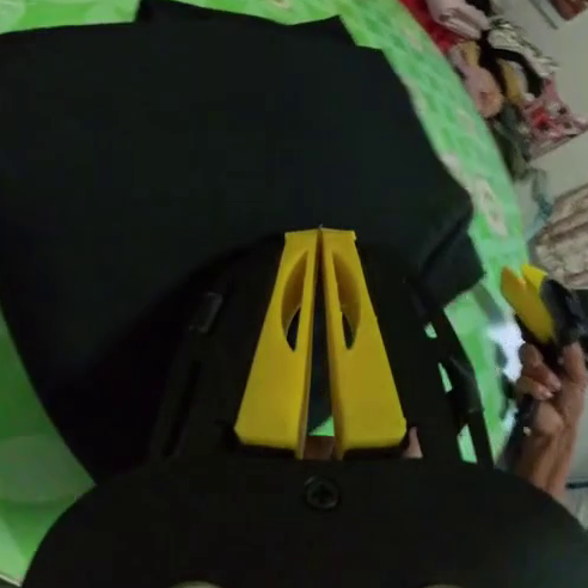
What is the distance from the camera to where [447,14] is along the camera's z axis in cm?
103.5

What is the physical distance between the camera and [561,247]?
5.935ft

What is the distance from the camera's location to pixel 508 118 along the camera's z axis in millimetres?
1695

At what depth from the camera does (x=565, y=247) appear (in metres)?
1.789

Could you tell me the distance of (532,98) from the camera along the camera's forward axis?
159.7 cm

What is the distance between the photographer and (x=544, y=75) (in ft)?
4.664

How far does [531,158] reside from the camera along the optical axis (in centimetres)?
180.8

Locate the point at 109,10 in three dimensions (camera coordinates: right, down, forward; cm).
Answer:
(-16.6, -23.5, 19.5)

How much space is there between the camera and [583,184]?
174.6 cm

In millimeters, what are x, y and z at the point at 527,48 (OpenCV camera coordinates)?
(1460, -1456, 1381)

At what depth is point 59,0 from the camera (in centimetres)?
16.5
